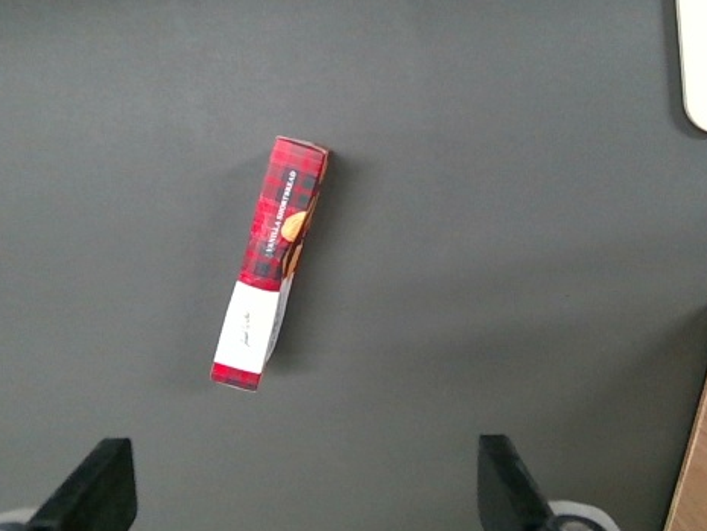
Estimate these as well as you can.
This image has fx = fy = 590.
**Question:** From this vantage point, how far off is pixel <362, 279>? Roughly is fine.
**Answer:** Approximately 22 inches

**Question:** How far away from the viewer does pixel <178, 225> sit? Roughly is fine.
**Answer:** Approximately 22 inches

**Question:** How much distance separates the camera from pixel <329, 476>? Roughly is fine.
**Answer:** Approximately 24 inches

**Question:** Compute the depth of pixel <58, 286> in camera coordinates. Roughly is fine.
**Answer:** Approximately 22 inches

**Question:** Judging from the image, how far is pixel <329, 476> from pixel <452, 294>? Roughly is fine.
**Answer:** Approximately 9 inches

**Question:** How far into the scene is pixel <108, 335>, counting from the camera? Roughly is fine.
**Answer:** Approximately 23 inches

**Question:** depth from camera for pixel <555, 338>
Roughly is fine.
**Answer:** Approximately 23 inches

